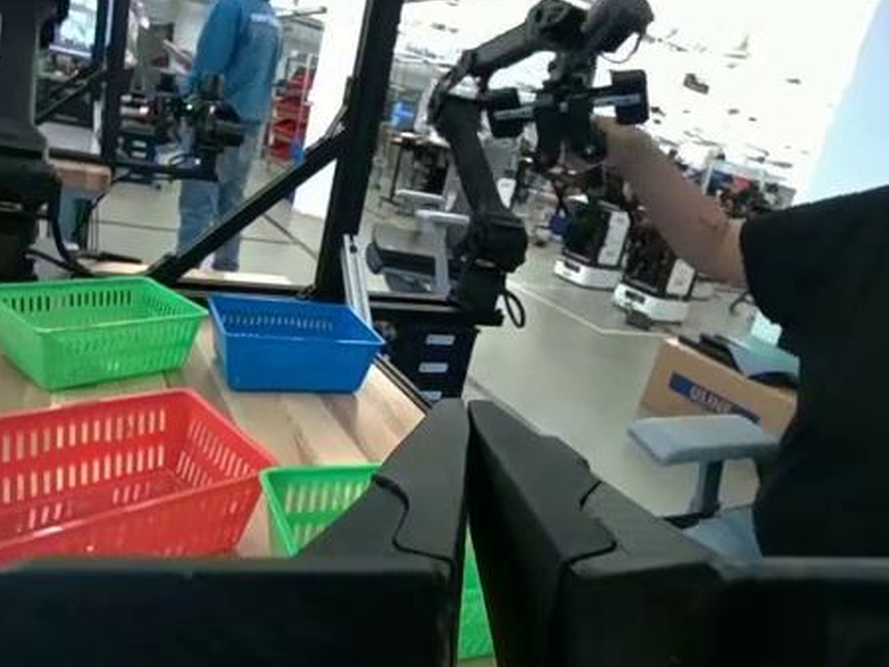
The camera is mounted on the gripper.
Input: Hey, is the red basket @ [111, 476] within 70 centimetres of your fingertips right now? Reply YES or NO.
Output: YES.
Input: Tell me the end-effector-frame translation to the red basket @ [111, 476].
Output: Left by 20.7 centimetres, down by 17.8 centimetres, forward by 25.2 centimetres.
